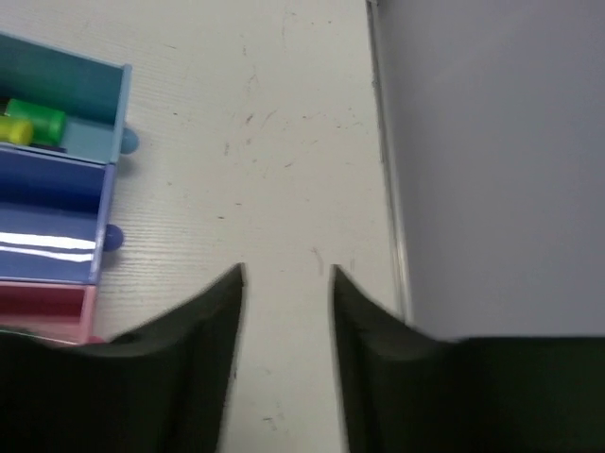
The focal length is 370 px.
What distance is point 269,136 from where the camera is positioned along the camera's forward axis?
370 millimetres

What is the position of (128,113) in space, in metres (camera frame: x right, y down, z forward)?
(-0.148, -0.100, 0.311)

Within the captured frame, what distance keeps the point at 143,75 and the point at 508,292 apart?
1.291ft

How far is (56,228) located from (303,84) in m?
0.281

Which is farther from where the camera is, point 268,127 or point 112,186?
point 268,127

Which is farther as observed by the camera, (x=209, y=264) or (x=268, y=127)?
(x=268, y=127)

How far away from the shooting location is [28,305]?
24.0 centimetres

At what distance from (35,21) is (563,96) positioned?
1.476 feet

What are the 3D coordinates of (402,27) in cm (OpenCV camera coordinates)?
(14.2, -29.2, 52.3)

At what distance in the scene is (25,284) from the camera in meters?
0.191

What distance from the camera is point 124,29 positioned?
32.8cm

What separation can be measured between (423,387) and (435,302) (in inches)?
16.03

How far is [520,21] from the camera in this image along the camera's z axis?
14.35 inches

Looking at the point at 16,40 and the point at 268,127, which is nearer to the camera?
the point at 16,40

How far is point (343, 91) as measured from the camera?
433 mm

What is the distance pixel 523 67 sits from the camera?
357 mm

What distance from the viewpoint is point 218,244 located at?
0.319 m
